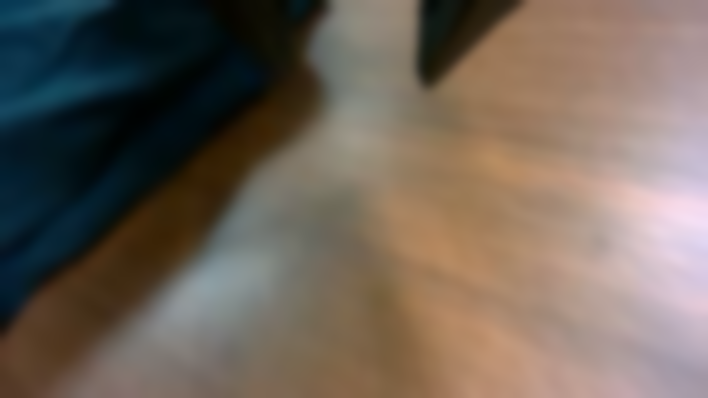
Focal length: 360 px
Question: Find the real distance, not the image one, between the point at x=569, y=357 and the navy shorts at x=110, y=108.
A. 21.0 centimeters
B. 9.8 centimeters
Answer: A

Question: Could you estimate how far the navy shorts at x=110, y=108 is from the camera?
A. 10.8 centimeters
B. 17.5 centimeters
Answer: B

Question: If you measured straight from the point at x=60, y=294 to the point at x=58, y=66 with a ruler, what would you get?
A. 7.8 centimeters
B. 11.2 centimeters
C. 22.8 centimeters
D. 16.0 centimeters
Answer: B

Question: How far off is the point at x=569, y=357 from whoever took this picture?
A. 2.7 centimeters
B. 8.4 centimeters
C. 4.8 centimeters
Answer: B

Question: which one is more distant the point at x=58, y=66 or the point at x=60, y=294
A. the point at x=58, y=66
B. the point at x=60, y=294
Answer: A

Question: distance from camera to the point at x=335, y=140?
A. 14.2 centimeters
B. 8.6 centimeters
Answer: A

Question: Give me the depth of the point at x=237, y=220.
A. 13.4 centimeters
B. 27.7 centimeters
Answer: A

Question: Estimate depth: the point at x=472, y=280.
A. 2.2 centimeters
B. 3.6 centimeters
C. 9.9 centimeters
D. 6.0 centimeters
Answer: C

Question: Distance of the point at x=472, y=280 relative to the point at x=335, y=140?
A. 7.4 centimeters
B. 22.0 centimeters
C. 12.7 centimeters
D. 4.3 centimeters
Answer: A

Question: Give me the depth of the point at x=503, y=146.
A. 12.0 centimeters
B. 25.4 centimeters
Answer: A

